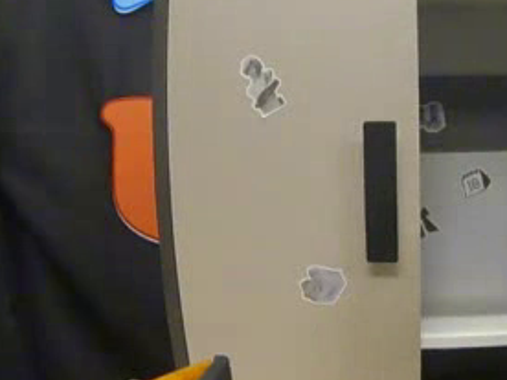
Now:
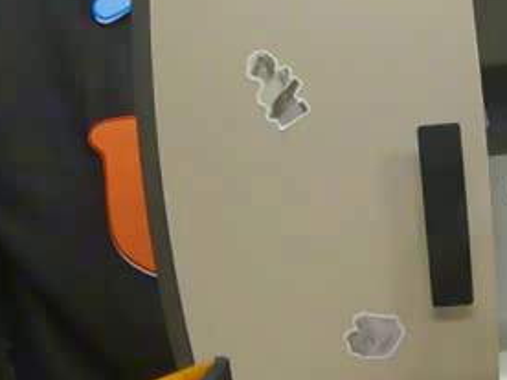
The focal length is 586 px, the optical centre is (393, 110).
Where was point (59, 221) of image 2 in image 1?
[69, 188]
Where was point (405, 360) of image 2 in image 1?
[347, 311]
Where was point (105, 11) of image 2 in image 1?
[124, 3]
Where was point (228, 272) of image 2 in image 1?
[213, 228]
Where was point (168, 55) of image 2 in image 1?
[179, 57]
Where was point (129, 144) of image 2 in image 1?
[140, 124]
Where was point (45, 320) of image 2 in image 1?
[47, 276]
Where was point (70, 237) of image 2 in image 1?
[78, 203]
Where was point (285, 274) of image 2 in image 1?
[257, 232]
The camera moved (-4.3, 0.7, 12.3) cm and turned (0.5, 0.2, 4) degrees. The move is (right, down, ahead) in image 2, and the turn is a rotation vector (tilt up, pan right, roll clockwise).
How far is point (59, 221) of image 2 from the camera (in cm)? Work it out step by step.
Same point in image 1: (69, 188)
Lens distortion: too large to triangulate
Estimated depth ≈ 85.6 cm
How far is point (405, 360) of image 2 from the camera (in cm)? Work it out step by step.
Same point in image 1: (347, 311)
Lens distortion: too large to triangulate
Estimated depth ≈ 42.5 cm
